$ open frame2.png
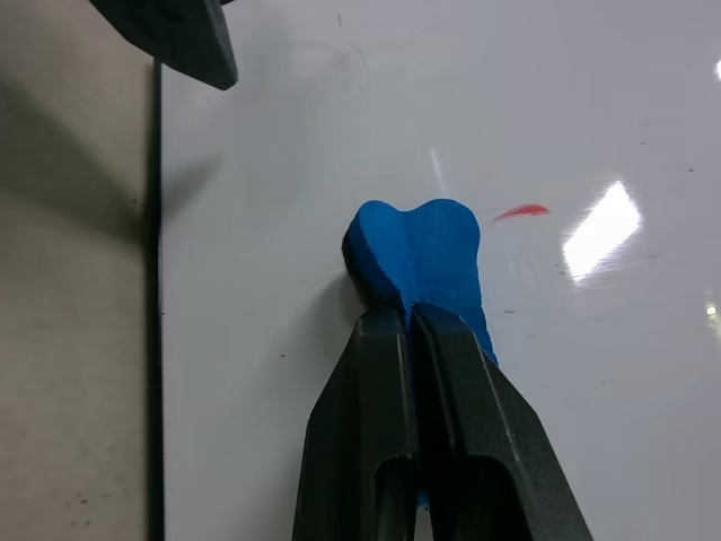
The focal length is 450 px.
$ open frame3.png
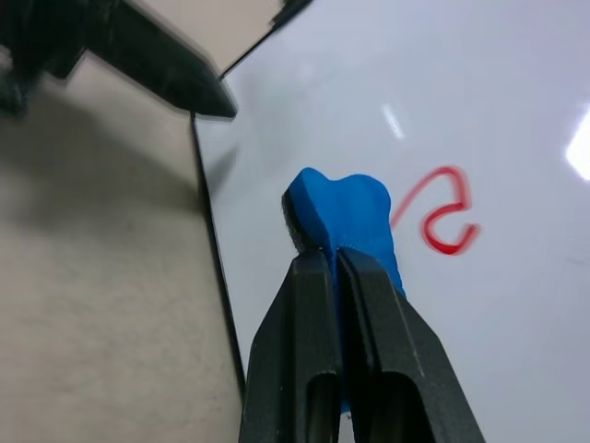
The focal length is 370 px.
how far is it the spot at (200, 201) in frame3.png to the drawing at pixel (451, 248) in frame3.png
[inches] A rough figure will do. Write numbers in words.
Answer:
Five inches
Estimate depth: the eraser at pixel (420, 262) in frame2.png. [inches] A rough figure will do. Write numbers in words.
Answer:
Four inches
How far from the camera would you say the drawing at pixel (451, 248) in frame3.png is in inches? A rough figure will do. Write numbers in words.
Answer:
Five inches
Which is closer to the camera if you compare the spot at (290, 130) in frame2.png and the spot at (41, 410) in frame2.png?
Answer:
The spot at (41, 410) in frame2.png
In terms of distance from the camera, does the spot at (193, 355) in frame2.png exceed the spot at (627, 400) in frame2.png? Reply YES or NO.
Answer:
YES
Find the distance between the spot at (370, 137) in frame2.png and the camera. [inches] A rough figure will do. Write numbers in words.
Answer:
Six inches
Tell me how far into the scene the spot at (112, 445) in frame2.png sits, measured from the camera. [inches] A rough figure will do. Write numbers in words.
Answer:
Four inches
